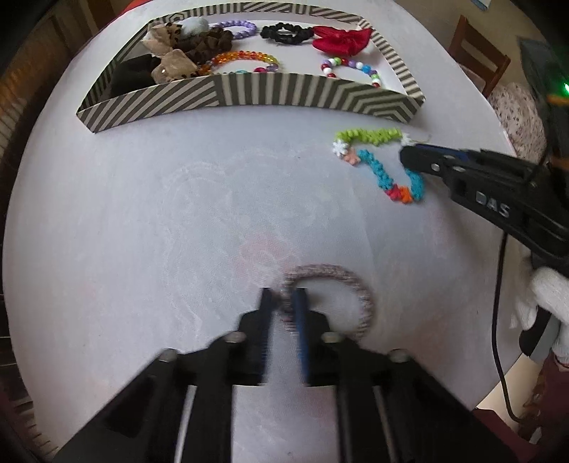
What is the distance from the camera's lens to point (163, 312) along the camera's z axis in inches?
4.67

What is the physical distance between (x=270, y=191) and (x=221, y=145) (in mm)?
52

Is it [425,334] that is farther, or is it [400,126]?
[400,126]

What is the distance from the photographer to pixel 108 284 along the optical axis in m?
0.12

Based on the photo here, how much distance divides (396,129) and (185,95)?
0.18 m

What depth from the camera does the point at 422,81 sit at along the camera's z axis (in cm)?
20.5

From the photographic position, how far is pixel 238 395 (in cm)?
11.2

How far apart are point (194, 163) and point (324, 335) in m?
0.14

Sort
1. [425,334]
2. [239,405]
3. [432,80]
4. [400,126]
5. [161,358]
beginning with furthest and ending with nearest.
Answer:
[432,80] > [400,126] > [425,334] > [239,405] > [161,358]

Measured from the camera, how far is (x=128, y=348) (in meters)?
0.11

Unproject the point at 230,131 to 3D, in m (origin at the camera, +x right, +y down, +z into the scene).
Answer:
(-0.041, -0.082, 0.150)

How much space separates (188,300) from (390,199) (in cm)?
15.7

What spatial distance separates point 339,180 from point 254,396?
15.8 cm

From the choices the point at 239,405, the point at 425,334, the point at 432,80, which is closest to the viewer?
the point at 239,405

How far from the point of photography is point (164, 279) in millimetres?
123

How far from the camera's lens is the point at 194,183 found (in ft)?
0.45

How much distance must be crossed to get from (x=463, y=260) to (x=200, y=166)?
0.23 meters

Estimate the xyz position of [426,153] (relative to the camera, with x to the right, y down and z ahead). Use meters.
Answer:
(0.101, -0.061, 0.123)

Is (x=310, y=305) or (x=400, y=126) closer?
(x=310, y=305)

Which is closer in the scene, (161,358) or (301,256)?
(161,358)

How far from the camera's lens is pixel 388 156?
0.520 ft

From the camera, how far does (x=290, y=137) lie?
6.02 inches

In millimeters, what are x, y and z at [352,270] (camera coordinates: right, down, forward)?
(44, 21, 136)
